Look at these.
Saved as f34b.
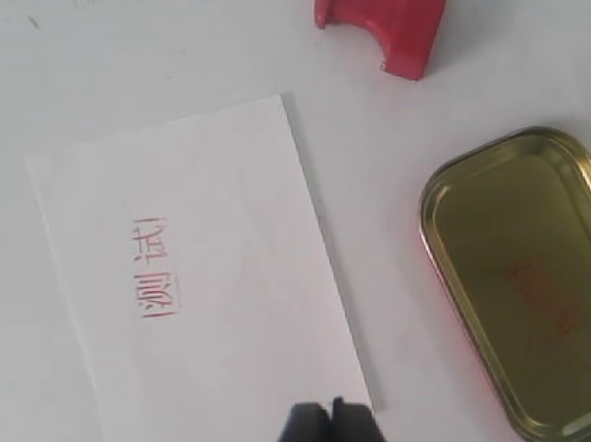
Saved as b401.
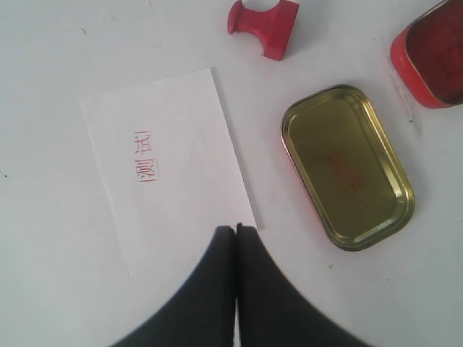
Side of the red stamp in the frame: left.
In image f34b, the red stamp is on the left.
